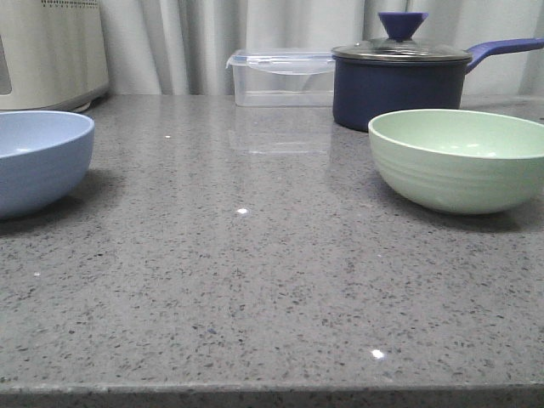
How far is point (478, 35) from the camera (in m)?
0.762
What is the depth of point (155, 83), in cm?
74.8
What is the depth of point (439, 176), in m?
0.266
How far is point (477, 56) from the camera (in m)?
0.568
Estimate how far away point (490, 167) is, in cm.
25.1
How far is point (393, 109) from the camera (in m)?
0.485
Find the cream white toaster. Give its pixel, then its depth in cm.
(55, 51), 52.2 cm
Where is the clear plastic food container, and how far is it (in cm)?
(290, 77), 81.5 cm
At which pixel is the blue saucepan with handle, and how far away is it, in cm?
(388, 73), 47.3 cm
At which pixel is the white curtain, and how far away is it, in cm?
(156, 47), 78.9 cm
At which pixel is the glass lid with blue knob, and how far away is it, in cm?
(402, 26), 50.3 cm
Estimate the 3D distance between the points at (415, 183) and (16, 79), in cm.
46.7
